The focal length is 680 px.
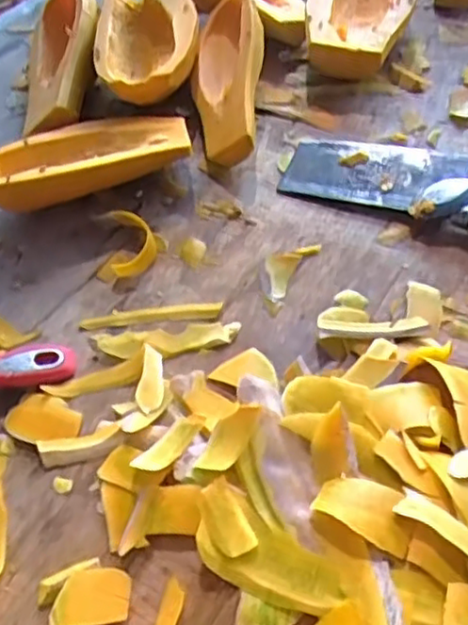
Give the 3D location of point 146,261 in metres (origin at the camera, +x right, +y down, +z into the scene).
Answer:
(-0.078, -0.046, 0.609)

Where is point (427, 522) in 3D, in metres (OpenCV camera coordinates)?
(0.119, 0.130, 0.417)

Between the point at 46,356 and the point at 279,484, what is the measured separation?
213mm

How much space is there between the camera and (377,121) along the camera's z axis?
69.8 centimetres

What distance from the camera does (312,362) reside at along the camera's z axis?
1.737ft

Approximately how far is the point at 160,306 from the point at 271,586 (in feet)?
0.811

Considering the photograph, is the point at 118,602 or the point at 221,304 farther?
the point at 221,304

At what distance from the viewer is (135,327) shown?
563 millimetres

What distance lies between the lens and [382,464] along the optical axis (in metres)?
0.445

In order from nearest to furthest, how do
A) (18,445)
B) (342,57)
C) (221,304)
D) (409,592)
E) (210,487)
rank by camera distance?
(409,592), (210,487), (18,445), (221,304), (342,57)

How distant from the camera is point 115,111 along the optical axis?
794 mm

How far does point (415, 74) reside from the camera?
732 millimetres

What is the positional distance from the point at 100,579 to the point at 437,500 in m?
0.219

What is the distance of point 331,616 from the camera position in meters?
0.405

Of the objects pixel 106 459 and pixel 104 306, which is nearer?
pixel 106 459

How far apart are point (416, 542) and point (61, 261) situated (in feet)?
1.278

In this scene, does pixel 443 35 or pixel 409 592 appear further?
pixel 443 35

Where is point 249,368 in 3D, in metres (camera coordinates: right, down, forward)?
(0.012, 0.043, 0.523)

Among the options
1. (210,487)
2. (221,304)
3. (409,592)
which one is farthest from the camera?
(221,304)

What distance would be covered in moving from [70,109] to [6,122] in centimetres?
11.9

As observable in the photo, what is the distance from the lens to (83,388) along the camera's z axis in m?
0.530

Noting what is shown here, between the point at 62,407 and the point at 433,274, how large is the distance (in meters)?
0.318

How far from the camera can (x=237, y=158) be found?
655 millimetres
